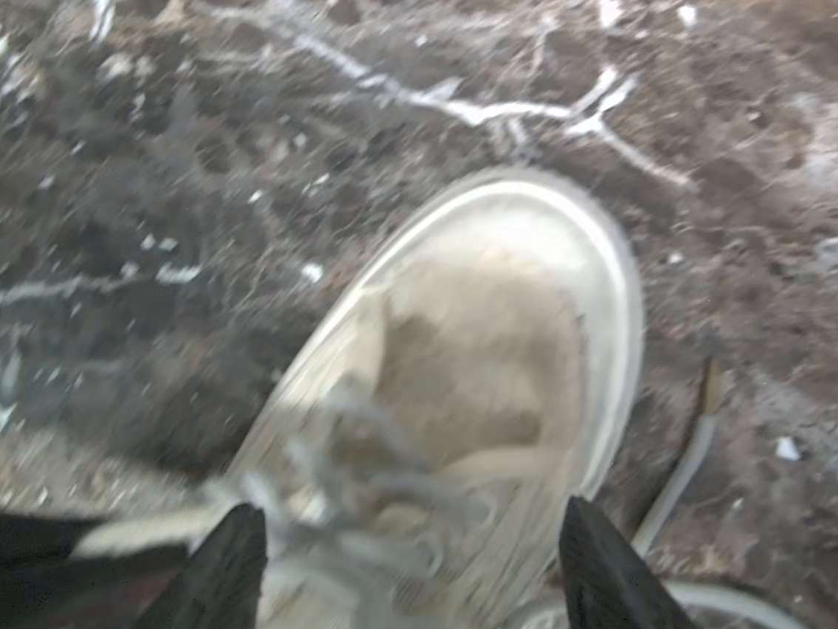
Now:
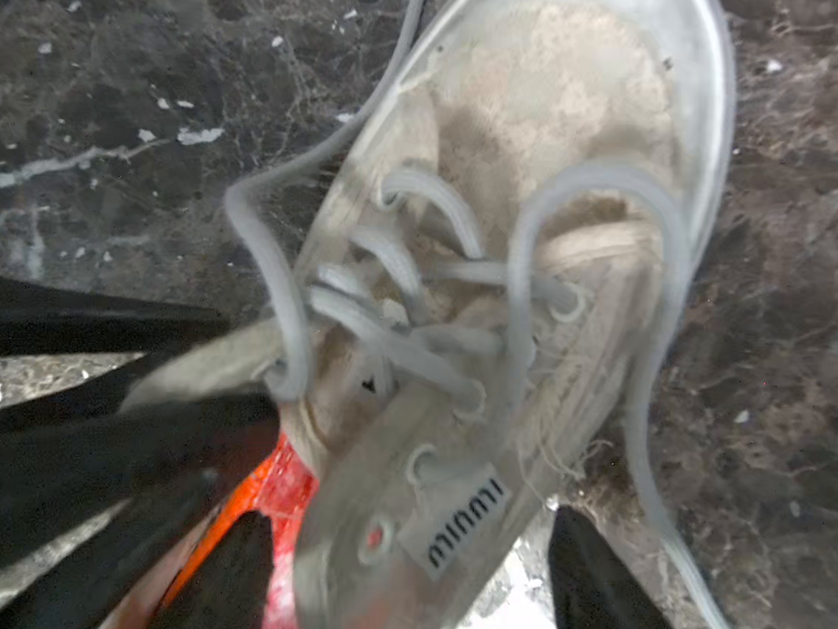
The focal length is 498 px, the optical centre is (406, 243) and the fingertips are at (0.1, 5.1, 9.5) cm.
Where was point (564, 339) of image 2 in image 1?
[473, 546]
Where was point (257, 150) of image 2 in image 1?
[228, 293]
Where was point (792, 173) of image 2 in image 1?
[691, 353]
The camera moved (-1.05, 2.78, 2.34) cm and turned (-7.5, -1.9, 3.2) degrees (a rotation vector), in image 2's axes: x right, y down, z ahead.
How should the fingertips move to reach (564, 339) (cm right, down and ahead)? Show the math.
Same point in image 1: (473, 546)
Lens distortion: small, but non-square pixels can throw off triangulation
Depth by eye: about 11.5 cm
Right of the camera = (x - centre x) * depth / focal length = (564 - 406) * 11.5 / 498 = 3.6 cm
Down from the camera = (y - centre y) * depth / focal length = (339 - 243) * 11.5 / 498 = 2.2 cm
From the fingertips = (right, down, depth) - fingertips = (3.6, 2.2, 11.5) - (0.1, 5.1, 9.5) = (3.5, -2.9, 2.0) cm
Between the fingers? no
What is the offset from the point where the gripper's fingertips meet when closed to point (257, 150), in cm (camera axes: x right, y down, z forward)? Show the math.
Same point in image 1: (228, 293)
Lens distortion: small, but non-square pixels can throw off triangulation
Depth by eye: about 18.4 cm
Right of the camera: about -5.5 cm
Down from the camera: about -3.2 cm
From the fingertips = (right, down, depth) - fingertips = (-5.5, -3.2, 18.4) - (0.1, 5.1, 9.5) = (-5.6, -8.3, 8.9) cm
Between the fingers? no
